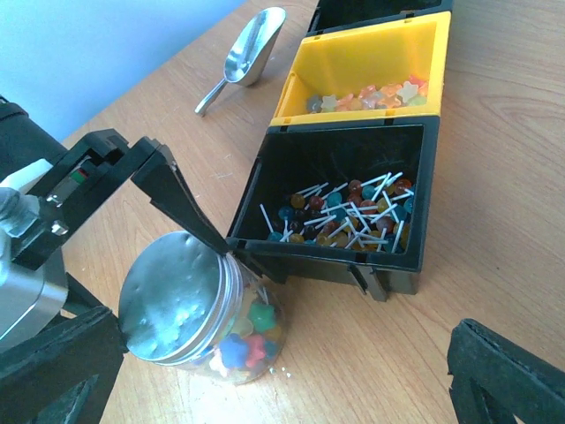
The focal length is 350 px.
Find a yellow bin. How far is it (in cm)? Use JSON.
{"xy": [342, 62], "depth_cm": 36.0}
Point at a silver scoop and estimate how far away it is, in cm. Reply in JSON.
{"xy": [248, 56], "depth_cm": 47.8}
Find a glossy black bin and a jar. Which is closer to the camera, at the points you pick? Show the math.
Glossy black bin: at (301, 156), depth ≈ 32.4 cm
Jar: at (197, 313), depth ≈ 20.2 cm
Comparison: 20.2 < 32.4
Closer to the camera: jar
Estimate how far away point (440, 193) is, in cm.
29.9
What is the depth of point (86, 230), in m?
0.477
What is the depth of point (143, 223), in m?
0.435
